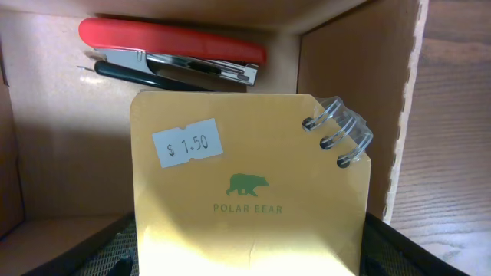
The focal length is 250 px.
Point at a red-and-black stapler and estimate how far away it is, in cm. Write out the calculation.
Pixel: (133, 43)
Edges: (87, 44), (256, 72)
Size in the image = √((256 - 87)² + (72 - 44)²) = 171 px
Actual size ≈ 9.3 cm
Depth = focal length × actual size / size in the image = 250 × 9.3 / 171 = 13.6 cm
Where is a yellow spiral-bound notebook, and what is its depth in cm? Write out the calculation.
Pixel: (251, 179)
Edges: (134, 183), (367, 185)
Size in the image = √((367 - 134)² + (185 - 183)²) = 233 px
Actual size ≈ 7.5 cm
Depth = focal length × actual size / size in the image = 250 × 7.5 / 233 = 8.0 cm
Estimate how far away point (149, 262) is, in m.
0.080
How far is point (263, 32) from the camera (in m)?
0.164
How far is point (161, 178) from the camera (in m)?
0.079
